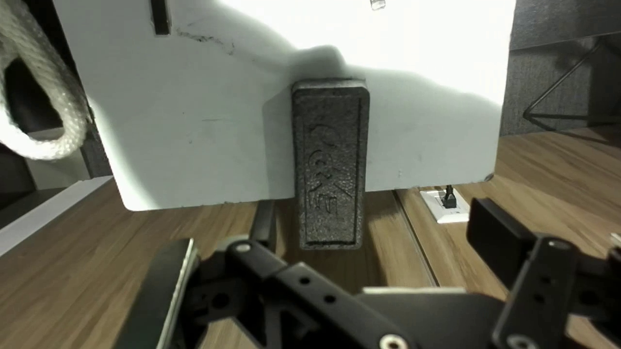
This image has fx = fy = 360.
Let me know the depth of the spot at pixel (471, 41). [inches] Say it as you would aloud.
Nine inches
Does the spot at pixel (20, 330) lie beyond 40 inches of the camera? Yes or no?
No
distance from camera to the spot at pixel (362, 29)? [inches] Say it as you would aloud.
Nine inches
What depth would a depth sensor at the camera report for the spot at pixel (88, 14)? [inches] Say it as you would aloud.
Nine inches
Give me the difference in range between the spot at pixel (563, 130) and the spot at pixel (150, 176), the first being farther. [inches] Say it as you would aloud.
Thirty-four inches
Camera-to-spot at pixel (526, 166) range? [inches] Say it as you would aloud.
Thirty-seven inches
